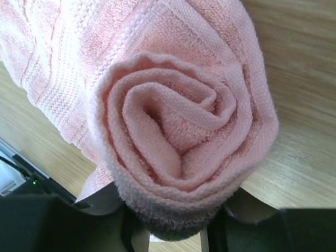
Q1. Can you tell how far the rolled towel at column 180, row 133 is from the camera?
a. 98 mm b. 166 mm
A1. a

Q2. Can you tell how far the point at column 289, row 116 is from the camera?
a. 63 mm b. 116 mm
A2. b

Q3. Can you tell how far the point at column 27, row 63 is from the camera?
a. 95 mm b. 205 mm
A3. b

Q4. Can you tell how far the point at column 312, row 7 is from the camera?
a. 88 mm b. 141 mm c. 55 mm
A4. a

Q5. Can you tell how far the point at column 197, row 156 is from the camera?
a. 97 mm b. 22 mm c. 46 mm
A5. a

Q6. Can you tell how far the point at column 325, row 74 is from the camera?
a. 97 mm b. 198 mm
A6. a

